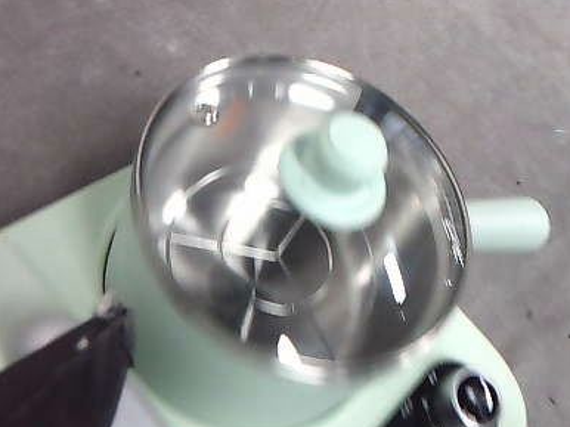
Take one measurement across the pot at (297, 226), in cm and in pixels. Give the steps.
Real size ≈ 14.8 cm
Opposite edges: (167, 98), (402, 359)
Size in the image = sqrt((402 - 167)^2 + (359 - 98)^2) = 351 px
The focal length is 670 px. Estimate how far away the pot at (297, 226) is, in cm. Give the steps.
Depth = focal length * real size / size in the image = 670 * 14.8 / 351 = 28.3 cm
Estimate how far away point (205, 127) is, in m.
0.292
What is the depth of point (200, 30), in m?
0.528
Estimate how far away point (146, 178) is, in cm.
26.8
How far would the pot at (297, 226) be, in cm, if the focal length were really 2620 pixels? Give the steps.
Depth = focal length * real size / size in the image = 2620 * 14.8 / 351 = 110.5 cm
